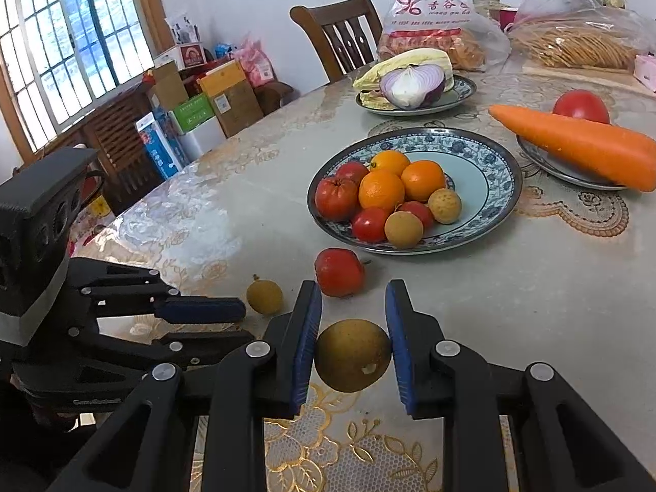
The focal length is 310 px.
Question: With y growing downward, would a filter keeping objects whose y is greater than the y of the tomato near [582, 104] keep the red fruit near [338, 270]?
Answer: yes

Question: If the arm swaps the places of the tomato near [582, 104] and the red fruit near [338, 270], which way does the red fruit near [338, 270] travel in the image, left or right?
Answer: right

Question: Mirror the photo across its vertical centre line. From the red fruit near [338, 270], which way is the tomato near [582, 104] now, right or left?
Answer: left

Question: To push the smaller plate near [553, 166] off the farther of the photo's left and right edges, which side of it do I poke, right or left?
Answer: right

